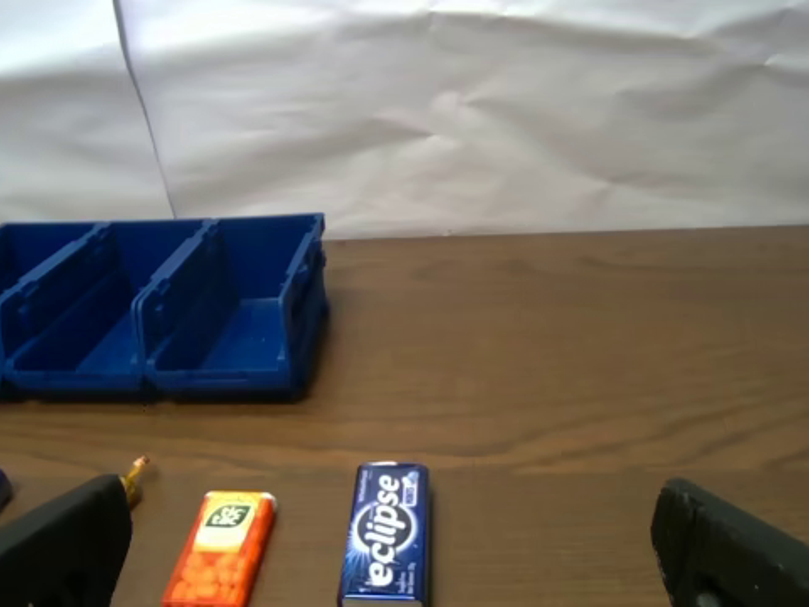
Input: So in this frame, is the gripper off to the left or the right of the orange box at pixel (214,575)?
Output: right
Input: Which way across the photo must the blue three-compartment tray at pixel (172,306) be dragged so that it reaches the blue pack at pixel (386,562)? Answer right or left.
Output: right
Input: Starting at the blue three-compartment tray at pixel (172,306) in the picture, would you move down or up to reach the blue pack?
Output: down
